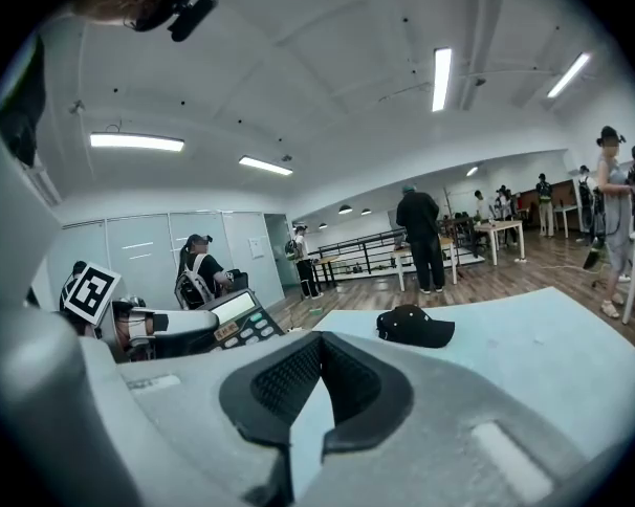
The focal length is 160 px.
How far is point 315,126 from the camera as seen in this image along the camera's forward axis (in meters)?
2.99

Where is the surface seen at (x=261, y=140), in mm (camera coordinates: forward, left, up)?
(2959, 1249, 2476)

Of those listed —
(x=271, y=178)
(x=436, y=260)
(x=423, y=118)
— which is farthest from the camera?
(x=271, y=178)

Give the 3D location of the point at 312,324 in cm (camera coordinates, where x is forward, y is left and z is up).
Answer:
(237.3, 7.8, -111.4)

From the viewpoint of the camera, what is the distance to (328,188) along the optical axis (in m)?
4.21

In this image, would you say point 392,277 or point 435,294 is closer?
point 435,294

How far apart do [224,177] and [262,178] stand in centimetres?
115.2

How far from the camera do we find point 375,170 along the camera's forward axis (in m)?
3.45

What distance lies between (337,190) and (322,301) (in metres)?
2.88

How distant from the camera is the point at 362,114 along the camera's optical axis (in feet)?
8.94

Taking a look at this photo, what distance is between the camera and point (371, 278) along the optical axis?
3.91 m

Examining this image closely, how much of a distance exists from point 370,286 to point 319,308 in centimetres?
124.2

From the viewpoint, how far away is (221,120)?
6.854 ft

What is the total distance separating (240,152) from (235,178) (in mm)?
701

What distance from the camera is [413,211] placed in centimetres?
207.7

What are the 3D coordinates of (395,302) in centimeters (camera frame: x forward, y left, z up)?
(224.7, -120.7, -76.0)

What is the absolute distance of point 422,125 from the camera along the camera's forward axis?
104.29 inches

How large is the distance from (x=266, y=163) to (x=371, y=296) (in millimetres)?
3115

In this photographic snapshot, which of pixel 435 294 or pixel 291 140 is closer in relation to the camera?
pixel 435 294

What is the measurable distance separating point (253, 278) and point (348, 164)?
3.70m

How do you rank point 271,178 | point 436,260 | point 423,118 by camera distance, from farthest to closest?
point 271,178 → point 423,118 → point 436,260

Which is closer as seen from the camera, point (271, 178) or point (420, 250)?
point (420, 250)

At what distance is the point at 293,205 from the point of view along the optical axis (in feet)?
15.97
